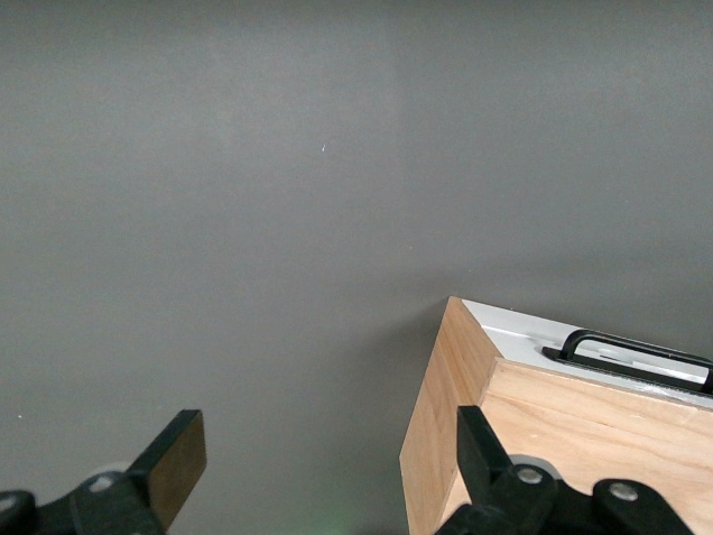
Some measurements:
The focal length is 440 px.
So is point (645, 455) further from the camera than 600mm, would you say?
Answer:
no
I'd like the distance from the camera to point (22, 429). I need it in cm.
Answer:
about 63.5cm
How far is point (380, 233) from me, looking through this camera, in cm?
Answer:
about 56.7cm
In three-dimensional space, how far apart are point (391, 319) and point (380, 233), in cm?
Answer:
about 11.8cm
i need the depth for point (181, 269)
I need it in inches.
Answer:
about 22.8in
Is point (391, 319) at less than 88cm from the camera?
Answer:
yes
